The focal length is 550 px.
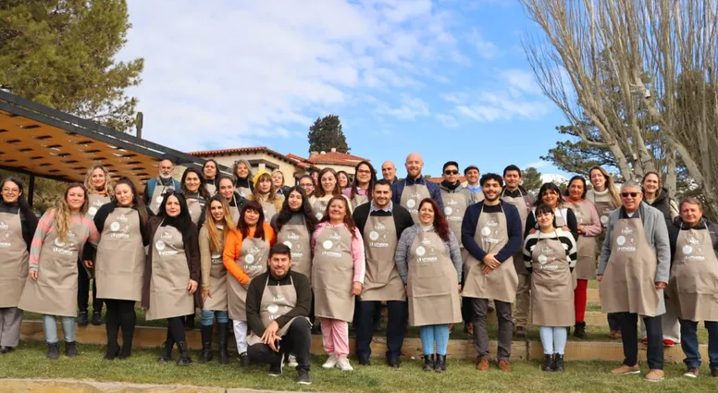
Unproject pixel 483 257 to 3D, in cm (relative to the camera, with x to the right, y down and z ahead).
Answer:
(129, 63, 568)

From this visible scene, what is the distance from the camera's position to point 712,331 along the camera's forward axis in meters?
5.48

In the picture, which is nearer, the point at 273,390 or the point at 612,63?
the point at 273,390

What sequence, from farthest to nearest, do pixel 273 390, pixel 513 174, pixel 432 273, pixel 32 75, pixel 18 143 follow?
pixel 32 75
pixel 18 143
pixel 513 174
pixel 432 273
pixel 273 390

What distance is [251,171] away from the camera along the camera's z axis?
7.48 metres

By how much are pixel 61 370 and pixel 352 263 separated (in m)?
2.93

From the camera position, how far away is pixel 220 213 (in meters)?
5.73

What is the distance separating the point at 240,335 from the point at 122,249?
4.93 feet

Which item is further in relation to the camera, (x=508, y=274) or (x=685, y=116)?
(x=685, y=116)

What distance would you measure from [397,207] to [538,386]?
225cm

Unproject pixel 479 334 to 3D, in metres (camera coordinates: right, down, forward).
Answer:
(1.25, 1.42, 5.68)

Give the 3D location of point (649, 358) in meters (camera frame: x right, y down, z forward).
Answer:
(2.86, 1.60, 5.41)

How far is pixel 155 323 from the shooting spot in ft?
22.2

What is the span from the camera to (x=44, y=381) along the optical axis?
15.3 feet

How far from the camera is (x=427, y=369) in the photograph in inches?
216

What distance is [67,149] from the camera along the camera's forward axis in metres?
12.3

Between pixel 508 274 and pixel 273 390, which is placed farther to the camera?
pixel 508 274

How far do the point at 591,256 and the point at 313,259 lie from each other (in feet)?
11.0

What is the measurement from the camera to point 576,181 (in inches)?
267

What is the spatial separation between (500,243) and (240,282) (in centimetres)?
272

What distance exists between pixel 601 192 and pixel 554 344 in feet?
7.33

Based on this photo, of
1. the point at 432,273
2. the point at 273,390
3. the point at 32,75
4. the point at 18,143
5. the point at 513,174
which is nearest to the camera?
the point at 273,390

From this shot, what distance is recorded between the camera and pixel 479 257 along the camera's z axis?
18.7 feet
